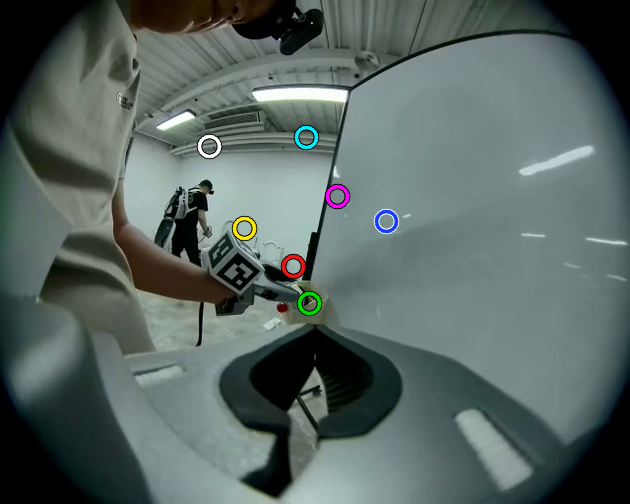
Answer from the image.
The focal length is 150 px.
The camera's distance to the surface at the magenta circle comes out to 1.4 feet.
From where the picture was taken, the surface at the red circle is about 9.3 feet away.
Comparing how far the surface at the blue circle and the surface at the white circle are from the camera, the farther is the surface at the white circle.
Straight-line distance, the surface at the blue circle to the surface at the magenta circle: 0.6 feet.
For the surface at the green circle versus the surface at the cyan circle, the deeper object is the surface at the cyan circle.
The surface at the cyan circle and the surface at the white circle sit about 7.1 feet from each other.
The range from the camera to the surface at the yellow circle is 9.4 feet.
